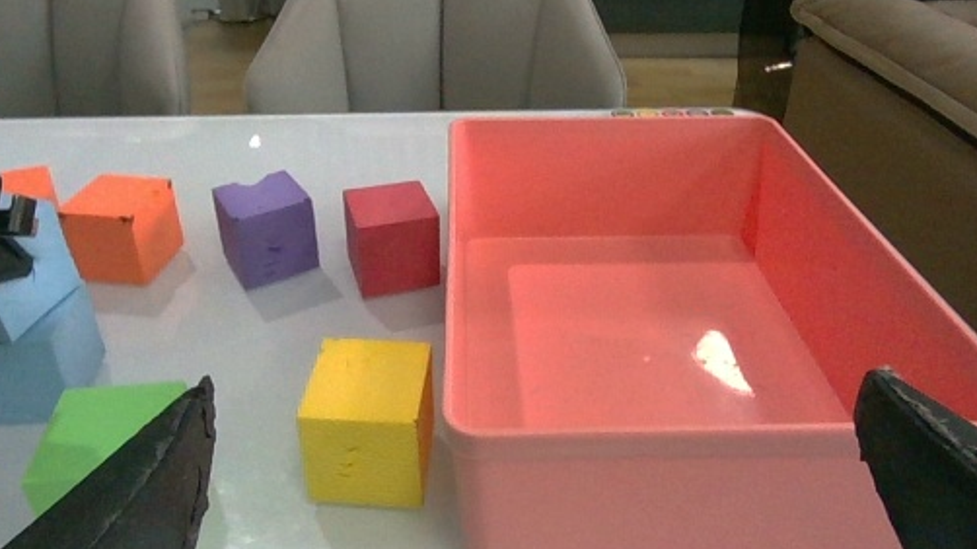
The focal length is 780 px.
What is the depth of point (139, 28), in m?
1.02
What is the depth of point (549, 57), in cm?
101.0
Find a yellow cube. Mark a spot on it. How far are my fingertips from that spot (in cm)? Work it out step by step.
Where the fingertips would meet: at (502, 397), depth: about 10.0 cm
Yellow cube: at (366, 419), depth: about 37.5 cm
Forward = object depth - fingertip depth = 37.5 - 10.0 = 27.5 cm
Right of the fingertips: about -4.4 cm
Down from the fingertips: about 7.2 cm
Distance = sqrt(forward^2 + right^2 + down^2) = sqrt(27.5^2 + (-4.4)^2 + 7.2^2) = 28.8 cm
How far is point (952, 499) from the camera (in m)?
0.08
